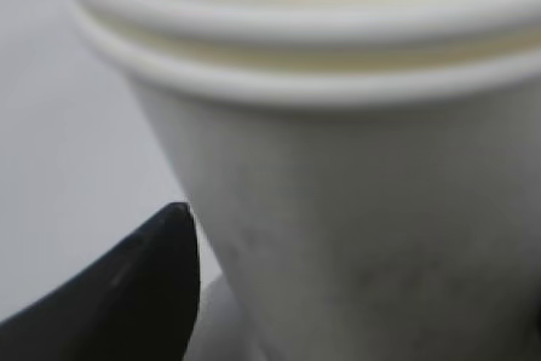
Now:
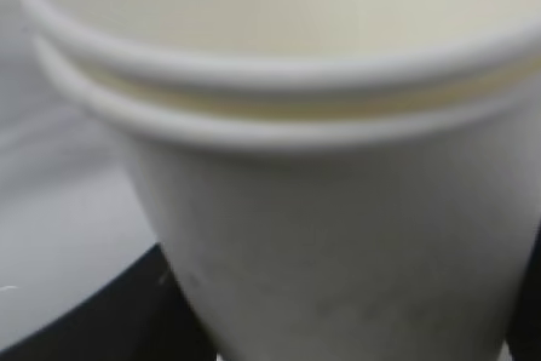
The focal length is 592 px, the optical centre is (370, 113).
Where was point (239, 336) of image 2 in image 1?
moved
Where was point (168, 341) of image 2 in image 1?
on the gripper
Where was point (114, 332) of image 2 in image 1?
on the gripper
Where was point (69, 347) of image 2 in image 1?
on the gripper
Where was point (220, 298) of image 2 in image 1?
on the gripper
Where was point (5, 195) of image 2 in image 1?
out of view
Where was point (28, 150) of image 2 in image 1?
out of view
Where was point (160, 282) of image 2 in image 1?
on the gripper
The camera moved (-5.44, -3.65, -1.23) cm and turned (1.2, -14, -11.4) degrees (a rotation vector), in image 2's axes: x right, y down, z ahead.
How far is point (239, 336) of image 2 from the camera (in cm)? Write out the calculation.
In image 1: it moved, so can't triangulate
Depth ≈ 8.5 cm
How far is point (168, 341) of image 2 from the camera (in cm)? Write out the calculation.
In image 1: it moves with the camera, so can't triangulate
Depth ≈ 8.5 cm
